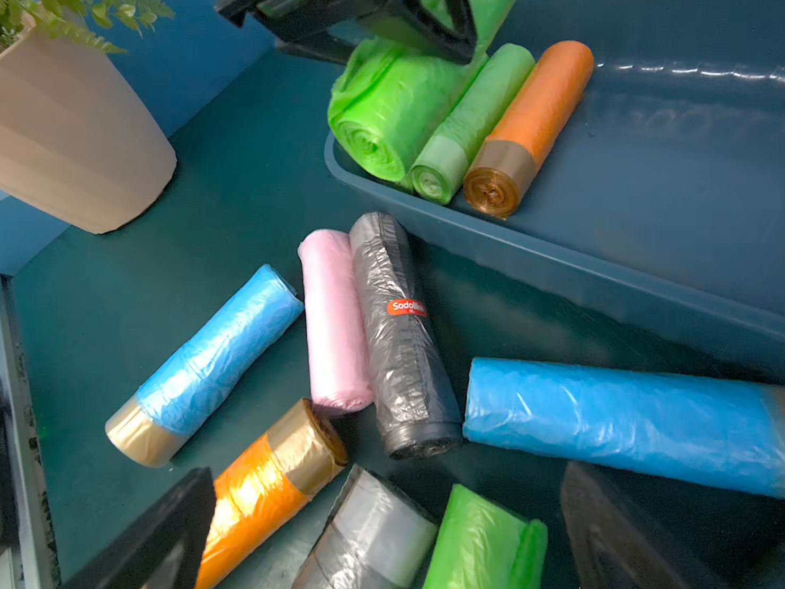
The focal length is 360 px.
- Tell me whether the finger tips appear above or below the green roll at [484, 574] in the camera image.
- The finger tips appear above the green roll at [484, 574] in the camera image.
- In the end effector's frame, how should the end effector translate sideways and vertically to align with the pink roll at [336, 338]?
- To line the gripper up with the pink roll at [336, 338] in its own frame, it should move 3.0 cm left and 4.4 cm down.
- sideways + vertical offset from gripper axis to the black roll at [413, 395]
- In gripper coordinates, pointing the fingers straight at the black roll at [413, 395] calls for a shift of 1.7 cm right and 4.3 cm down.
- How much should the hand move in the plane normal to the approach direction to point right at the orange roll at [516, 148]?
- The gripper should go 9.5 cm right and 6.1 cm up.
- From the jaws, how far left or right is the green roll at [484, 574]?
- Probably 4.2 cm right.
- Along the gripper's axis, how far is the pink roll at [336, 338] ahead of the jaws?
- Looks like 13.9 cm.
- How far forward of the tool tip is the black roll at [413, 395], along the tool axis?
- About 8.7 cm along the axis.
